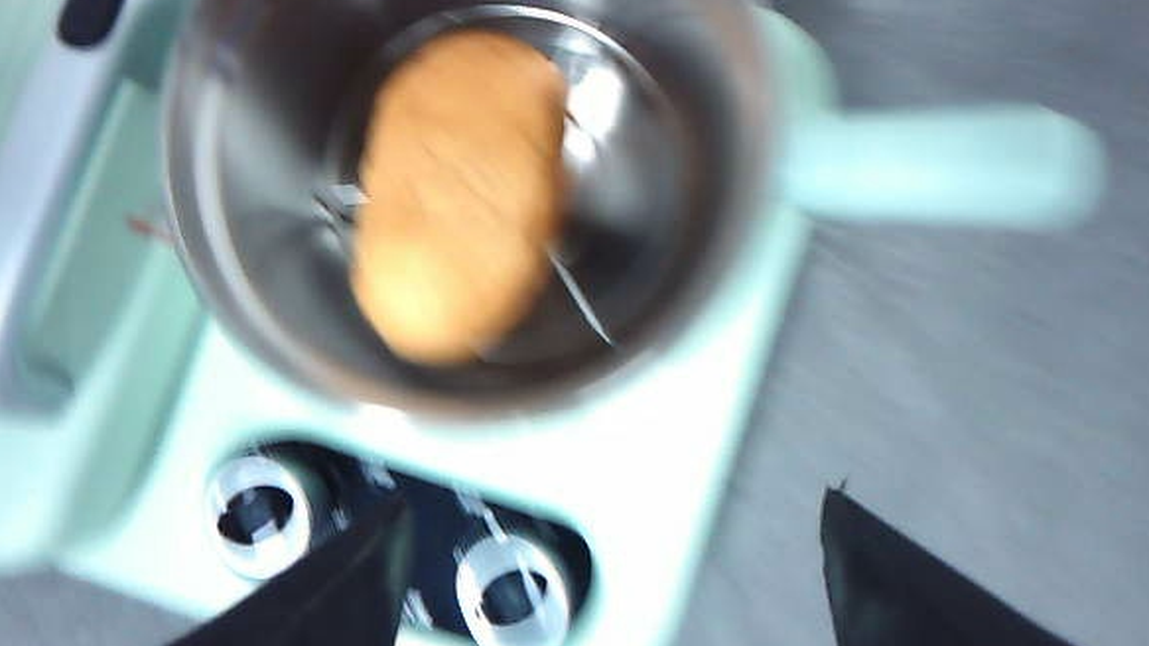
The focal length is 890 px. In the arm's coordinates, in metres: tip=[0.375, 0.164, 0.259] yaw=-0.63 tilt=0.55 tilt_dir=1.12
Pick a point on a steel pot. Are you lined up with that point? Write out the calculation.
Steel pot: at (241, 97)
Where the gripper would land: (664, 491)
Offset right in the picture: about -0.103 m
Offset up in the picture: about 0.098 m
Picture right, in the arm's axes = (cos(yaw), sin(yaw)) = (cos(-0.63), sin(-0.63)) = (0.808, -0.589)
Picture up, in the arm's axes = (-sin(yaw), cos(yaw)) = (0.589, 0.808)
Move = offset right * picture right + offset up * picture up = -0.103 * (0.808, -0.589) + 0.098 * (0.589, 0.808) = (-0.026, 0.140) m
Goal = tip + move = (0.375, 0.164) + (-0.026, 0.140) = (0.349, 0.304) m
Distance to move = sqrt((-0.026)^2 + 0.140^2) = 0.142 m
Lined up (within 0.02 m)? 0.142 >= 0.02, so no
